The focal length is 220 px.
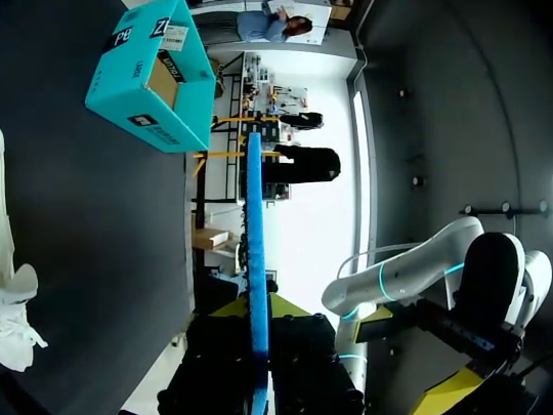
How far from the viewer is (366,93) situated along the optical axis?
9.685ft

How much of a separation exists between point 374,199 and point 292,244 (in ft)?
4.48

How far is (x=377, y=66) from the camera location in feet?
9.54

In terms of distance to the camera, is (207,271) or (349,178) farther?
(349,178)

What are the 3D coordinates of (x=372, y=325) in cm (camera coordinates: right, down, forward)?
(7.9, 9.4, 14.4)

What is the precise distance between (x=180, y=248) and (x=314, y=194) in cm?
261.6

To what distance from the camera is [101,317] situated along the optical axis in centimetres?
29.9

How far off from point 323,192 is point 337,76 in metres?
2.19

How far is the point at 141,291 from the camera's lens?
48.3 cm

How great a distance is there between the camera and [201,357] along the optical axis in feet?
0.21

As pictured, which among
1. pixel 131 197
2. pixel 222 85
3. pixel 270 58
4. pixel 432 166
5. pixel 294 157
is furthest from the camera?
pixel 222 85

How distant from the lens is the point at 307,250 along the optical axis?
10.386ft

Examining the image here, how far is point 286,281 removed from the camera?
312.9cm

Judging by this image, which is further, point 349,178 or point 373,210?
point 349,178

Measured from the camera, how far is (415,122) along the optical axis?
2669 mm

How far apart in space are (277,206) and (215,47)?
2678 millimetres

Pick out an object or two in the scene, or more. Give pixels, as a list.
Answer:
- insole [256, 248]

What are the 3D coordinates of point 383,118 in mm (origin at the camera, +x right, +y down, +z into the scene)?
(1732, -1425, 2963)
